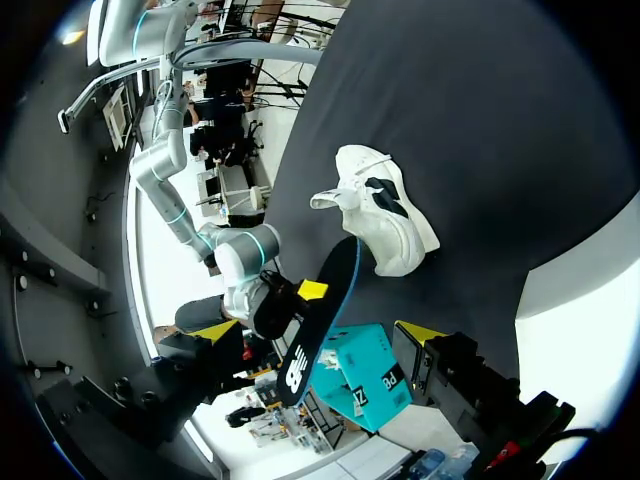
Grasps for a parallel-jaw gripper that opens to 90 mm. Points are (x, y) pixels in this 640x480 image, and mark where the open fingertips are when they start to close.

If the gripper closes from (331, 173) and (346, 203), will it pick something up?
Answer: No

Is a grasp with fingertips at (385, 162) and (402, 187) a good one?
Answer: No

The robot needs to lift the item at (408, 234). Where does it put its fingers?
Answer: [[327, 178], [338, 217]]

